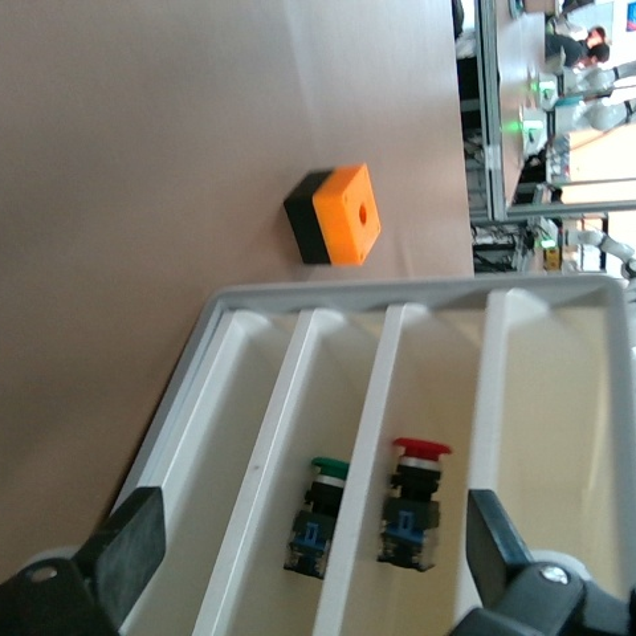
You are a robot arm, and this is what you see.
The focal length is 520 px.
If the photo were cut vertically halfway between the red button at (418,512) and the green button at (318,517), would the green button at (318,517) be on the left or right piece?
Left
To get the red button at (418,512) out of the picture by the longest sideways route, do I slide it left or right?
Left
